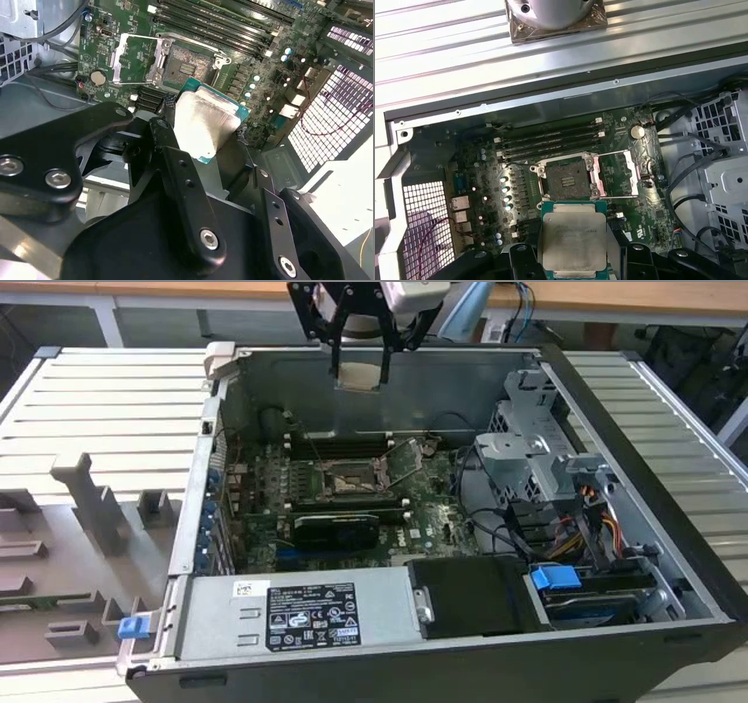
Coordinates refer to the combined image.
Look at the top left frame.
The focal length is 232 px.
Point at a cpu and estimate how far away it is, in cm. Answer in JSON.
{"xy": [207, 122], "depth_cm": 14.5}
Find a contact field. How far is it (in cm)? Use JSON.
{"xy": [200, 63], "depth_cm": 30.5}
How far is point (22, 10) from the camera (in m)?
0.203
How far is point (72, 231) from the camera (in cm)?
6.0
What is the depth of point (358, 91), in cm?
23.2
